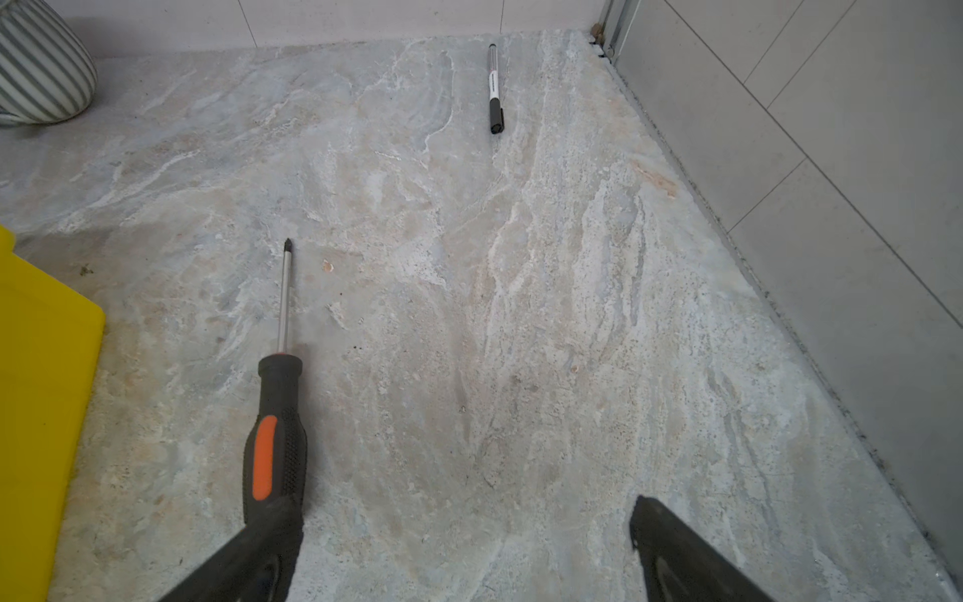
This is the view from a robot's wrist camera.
If you cut the photo vertically between the slim black-and-orange screwdriver at pixel (x=277, y=417) and the marker at pixel (x=494, y=88), would the marker at pixel (x=494, y=88) be on the right-hand piece?
Yes
Which side edge of the image is the slim black-and-orange screwdriver at pixel (x=277, y=417) not nearer to than the marker at pixel (x=494, y=88), right or left?
Right
Reading the photo row by row from the top, which of the slim black-and-orange screwdriver at pixel (x=277, y=417) or the marker at pixel (x=494, y=88) would you reach first?
The marker
